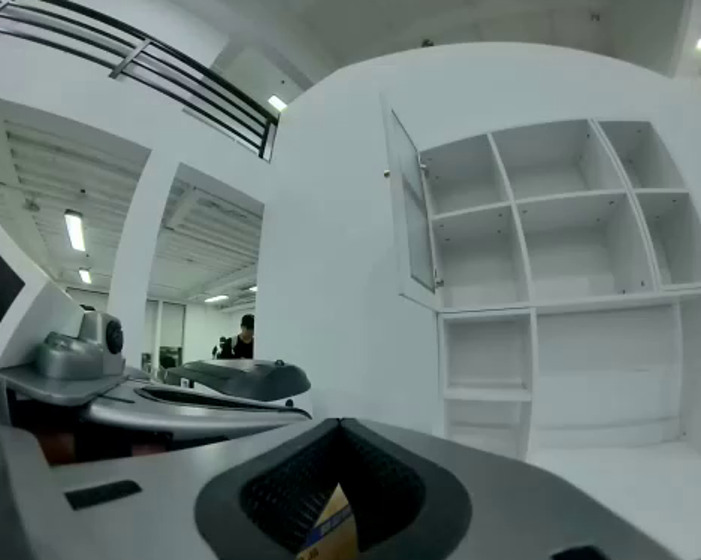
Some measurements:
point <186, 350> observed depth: 482 centimeters
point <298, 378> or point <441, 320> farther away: point <298, 378>
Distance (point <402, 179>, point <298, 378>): 82 centimeters
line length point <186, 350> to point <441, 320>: 633 centimeters
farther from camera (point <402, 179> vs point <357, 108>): point <357, 108>
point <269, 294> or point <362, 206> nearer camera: point <362, 206>
